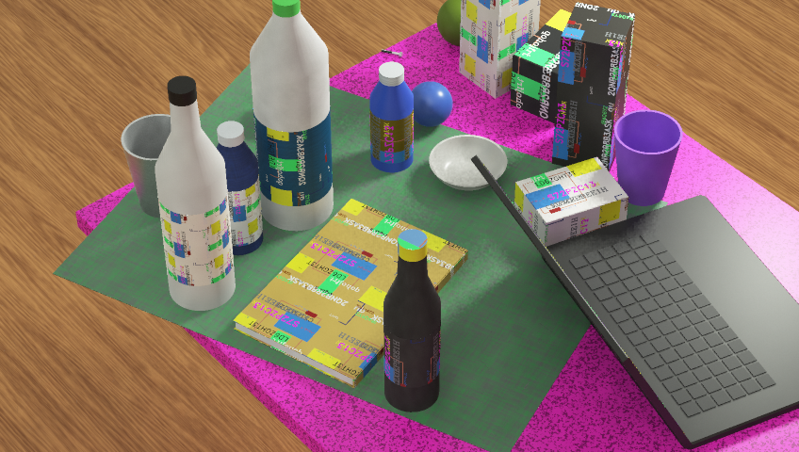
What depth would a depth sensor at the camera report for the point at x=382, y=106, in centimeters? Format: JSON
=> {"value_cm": 228}
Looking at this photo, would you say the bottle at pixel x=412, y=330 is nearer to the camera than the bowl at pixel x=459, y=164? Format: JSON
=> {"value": true}
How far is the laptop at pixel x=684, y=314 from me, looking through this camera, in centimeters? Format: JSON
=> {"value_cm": 215}
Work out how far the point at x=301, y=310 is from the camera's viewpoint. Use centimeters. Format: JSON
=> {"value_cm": 215}
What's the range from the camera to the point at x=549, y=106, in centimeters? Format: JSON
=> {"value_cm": 240}
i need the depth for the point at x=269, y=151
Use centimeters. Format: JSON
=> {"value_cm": 219}
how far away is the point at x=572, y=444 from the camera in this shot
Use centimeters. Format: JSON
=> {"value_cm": 203}
